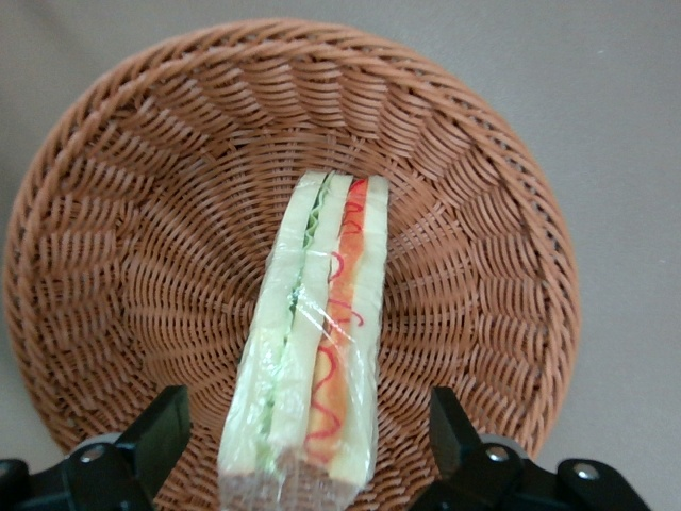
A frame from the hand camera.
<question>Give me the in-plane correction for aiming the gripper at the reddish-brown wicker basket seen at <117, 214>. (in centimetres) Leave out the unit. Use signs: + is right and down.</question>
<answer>-11.8, -6.6</answer>
